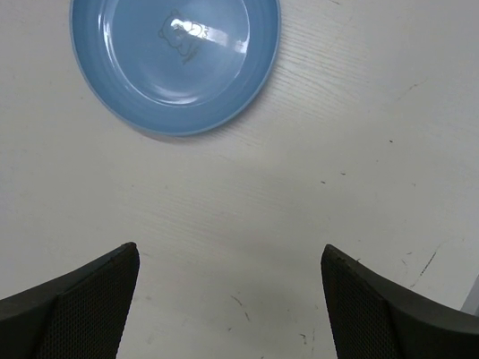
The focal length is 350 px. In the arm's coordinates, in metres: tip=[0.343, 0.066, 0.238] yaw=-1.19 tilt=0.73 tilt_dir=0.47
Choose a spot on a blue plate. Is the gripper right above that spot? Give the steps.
Blue plate: at (176, 61)
Going straight down, the gripper lands at: (254, 193)
Error right in the image ≈ -0.079 m
Error up in the image ≈ 0.133 m
Image right, in the arm's axes = (cos(yaw), sin(yaw)) = (cos(-1.19), sin(-1.19)) = (0.372, -0.928)
Image up, in the arm's axes = (-sin(yaw), cos(yaw)) = (0.928, 0.372)
Move = error right · image right + error up · image up = -0.079 · (0.372, -0.928) + 0.133 · (0.928, 0.372) = (0.094, 0.123) m
Target = tip + move = (0.343, 0.066) + (0.094, 0.123) = (0.437, 0.189) m
Length of the move = √(0.094² + 0.123²) = 0.155 m
Lined up (within 0.02 m)? 0.155 ≥ 0.02, so no
